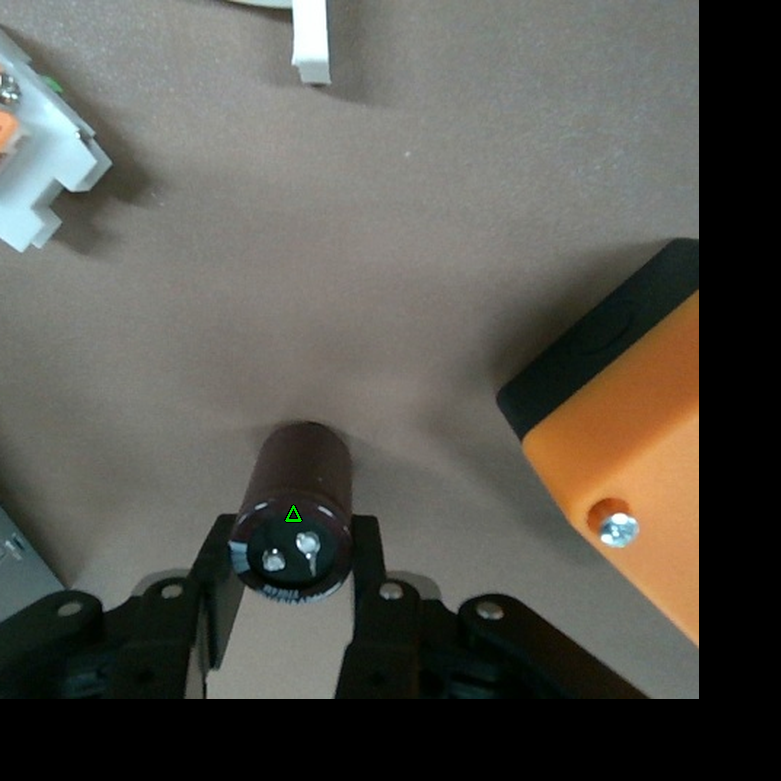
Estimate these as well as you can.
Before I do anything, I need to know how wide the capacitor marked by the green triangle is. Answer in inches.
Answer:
1.0 inches
